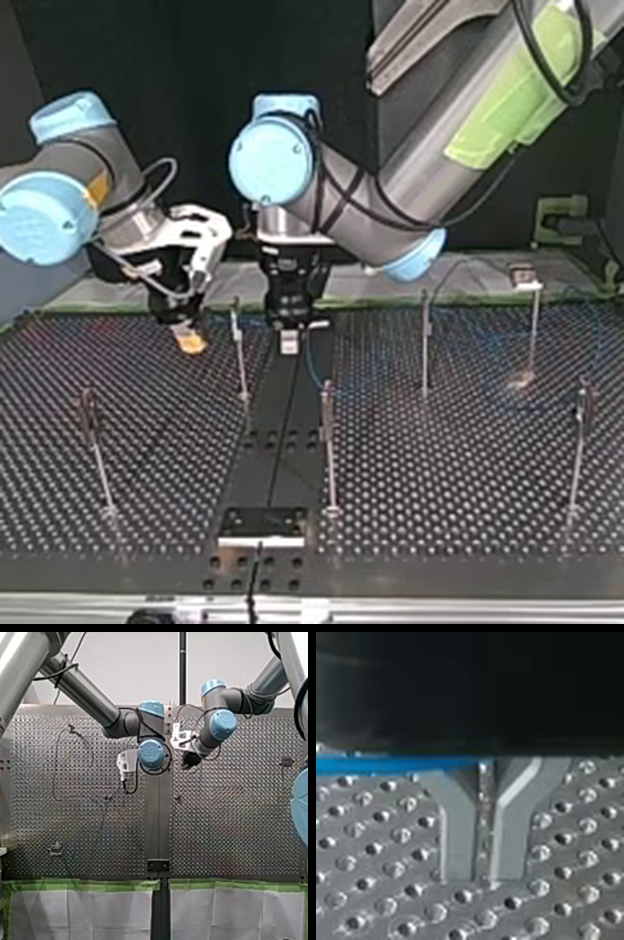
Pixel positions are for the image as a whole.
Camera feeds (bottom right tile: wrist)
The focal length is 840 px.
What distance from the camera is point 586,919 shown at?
336mm

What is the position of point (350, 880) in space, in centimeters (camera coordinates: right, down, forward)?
(-4.8, 3.8, 34.0)

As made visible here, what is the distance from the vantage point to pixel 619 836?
0.372 m

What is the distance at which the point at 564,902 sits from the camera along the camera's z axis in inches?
13.43

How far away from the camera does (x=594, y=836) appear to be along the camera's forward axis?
0.370 metres

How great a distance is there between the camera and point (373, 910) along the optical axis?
32.9cm

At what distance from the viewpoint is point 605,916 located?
34.0 centimetres

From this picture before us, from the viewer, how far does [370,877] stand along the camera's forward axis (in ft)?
1.123

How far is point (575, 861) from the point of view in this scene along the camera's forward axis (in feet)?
1.179

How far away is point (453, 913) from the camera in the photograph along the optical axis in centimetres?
33.2
